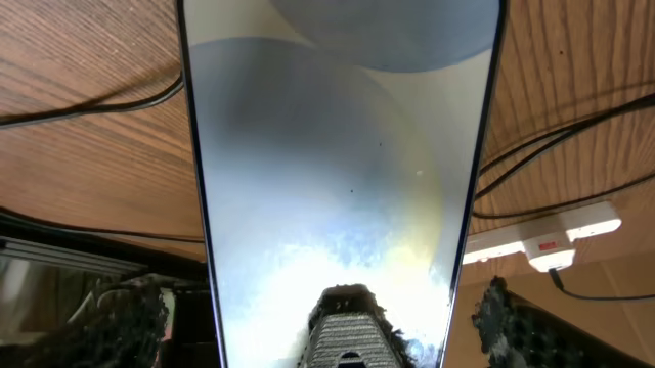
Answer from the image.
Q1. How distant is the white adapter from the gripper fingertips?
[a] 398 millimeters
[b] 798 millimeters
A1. a

